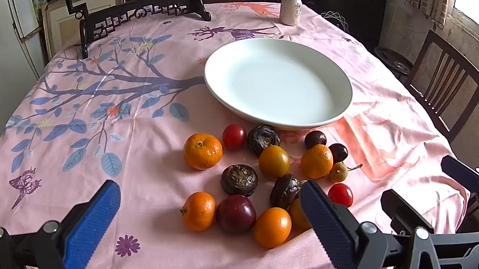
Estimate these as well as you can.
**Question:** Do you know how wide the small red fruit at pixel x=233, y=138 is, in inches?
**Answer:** around 1.2 in

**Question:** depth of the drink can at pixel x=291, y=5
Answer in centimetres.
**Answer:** around 55.3 cm

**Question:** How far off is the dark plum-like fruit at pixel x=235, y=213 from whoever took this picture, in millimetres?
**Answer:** around 188 mm

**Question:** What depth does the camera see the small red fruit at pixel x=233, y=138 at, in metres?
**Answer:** around 0.268 m

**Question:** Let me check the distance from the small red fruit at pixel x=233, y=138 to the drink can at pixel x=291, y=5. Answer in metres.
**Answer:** around 0.503 m

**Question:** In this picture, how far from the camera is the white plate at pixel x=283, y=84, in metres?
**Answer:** around 0.369 m

